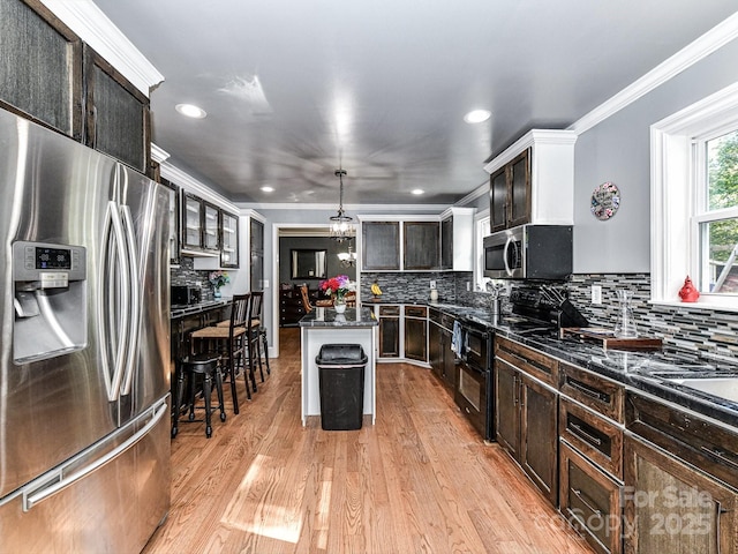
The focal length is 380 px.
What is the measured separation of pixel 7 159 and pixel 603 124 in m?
3.13

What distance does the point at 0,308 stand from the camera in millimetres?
1038

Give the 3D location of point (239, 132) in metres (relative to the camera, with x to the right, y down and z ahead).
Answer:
(-1.04, -1.15, 3.07)

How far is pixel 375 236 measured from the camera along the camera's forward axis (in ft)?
19.3

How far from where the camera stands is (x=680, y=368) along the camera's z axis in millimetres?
1639

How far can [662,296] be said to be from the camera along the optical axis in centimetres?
216

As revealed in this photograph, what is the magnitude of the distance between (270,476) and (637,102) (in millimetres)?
3271

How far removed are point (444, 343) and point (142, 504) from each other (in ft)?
11.0

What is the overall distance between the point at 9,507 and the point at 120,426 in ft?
1.48

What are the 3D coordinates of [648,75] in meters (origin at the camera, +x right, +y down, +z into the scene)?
(1.58, -1.14, 2.18)

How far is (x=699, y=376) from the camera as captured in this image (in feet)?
5.04

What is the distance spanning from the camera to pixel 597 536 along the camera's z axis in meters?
1.72

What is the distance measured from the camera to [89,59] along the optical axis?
158cm

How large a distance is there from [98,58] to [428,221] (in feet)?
15.5

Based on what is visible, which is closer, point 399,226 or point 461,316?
point 461,316

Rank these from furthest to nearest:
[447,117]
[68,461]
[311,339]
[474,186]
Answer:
1. [474,186]
2. [311,339]
3. [447,117]
4. [68,461]

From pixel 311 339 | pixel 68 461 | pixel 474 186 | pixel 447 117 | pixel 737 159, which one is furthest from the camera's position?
pixel 474 186

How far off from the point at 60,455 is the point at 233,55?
1909mm

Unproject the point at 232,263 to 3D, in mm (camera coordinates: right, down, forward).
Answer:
(-1799, -175, 5066)

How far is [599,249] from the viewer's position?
2689 mm

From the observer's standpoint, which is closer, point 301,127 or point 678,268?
point 678,268

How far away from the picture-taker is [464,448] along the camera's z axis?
2.89 meters
